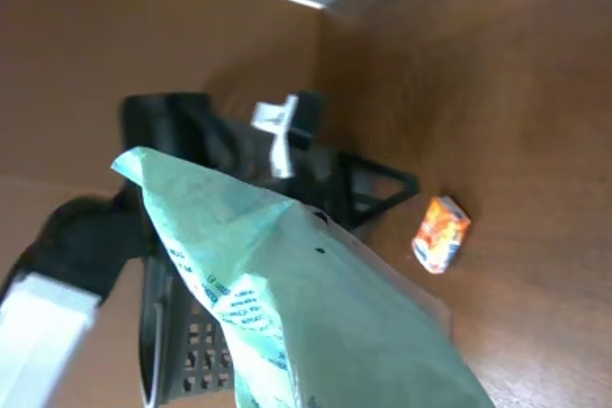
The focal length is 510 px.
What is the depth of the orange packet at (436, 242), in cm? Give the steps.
True size ≈ 7.9 cm
Edge pixels: (425, 266), (454, 204)
Size in pixels = √((454 - 425)² + (266 - 204)²) = 68 px
Distance = focal length · true size / size in pixels = 510 · 7.9 / 68 = 59.2 cm
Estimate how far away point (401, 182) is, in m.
0.425
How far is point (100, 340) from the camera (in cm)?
87.6
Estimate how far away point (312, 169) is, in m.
0.418
